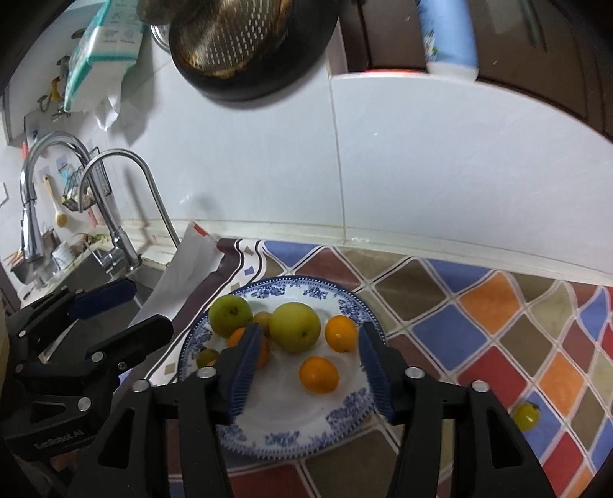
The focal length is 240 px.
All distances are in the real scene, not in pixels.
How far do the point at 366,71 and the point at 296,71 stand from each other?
3.76 inches

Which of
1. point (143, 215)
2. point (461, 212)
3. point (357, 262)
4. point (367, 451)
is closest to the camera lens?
point (367, 451)

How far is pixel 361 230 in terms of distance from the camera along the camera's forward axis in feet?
0.950

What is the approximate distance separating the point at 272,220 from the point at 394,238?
171mm

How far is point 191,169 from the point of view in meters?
0.330

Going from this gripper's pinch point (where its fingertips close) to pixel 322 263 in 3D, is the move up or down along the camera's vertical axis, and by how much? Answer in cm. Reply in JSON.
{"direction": "up", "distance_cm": 3.6}

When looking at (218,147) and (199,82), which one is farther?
(218,147)

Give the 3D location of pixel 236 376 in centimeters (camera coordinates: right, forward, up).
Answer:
(-2.7, 7.6, -4.1)

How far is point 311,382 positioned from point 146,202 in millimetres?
516

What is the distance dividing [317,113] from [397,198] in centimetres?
12.8

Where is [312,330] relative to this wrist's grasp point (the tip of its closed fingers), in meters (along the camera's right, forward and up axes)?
(0.001, 0.085, -0.025)

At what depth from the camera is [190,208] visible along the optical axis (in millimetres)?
391

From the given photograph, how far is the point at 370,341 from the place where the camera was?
3.90 inches

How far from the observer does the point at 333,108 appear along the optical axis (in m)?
0.207

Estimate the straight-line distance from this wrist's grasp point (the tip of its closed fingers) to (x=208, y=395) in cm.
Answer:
7.3

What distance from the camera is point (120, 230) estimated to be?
40.6cm

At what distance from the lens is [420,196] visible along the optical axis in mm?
232

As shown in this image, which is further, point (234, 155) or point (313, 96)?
point (234, 155)

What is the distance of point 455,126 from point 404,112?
53 millimetres

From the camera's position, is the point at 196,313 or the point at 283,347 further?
the point at 196,313

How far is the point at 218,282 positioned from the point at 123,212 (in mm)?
483

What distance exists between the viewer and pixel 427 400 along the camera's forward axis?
60 mm

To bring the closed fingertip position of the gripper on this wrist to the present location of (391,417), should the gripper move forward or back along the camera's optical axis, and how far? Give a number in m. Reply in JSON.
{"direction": "back", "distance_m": 0.067}

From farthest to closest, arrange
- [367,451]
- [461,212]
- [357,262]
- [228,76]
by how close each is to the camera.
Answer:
[357,262] > [461,212] > [228,76] > [367,451]

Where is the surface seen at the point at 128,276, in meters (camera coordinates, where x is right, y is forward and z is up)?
(-0.421, 0.431, -0.030)

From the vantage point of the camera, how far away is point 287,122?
0.768 ft

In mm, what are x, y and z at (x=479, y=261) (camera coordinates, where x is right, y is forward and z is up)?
(200, 226, 3)
